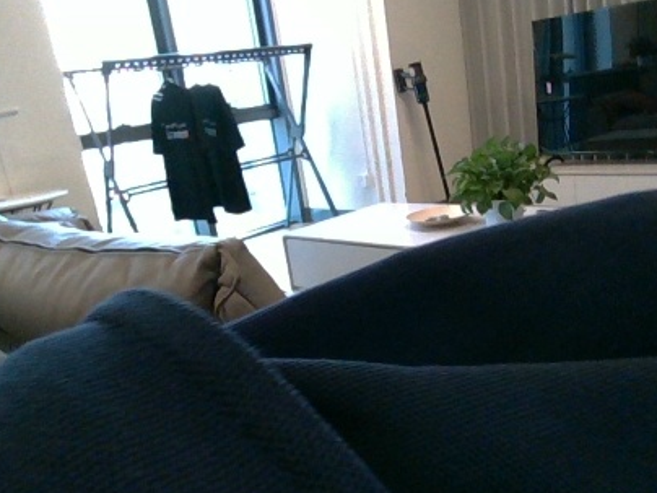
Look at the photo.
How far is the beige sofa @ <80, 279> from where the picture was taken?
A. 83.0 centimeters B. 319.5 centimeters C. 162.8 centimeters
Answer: A. 83.0 centimeters
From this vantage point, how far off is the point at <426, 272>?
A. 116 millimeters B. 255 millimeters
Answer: A. 116 millimeters
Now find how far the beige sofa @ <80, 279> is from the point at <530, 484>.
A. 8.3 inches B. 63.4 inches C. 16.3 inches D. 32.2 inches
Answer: D. 32.2 inches
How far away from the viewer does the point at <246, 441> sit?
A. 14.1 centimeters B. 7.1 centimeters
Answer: B. 7.1 centimeters
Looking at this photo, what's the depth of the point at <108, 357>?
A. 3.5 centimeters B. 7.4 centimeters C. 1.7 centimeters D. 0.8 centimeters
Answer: B. 7.4 centimeters
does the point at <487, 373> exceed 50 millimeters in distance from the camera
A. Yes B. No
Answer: A. Yes
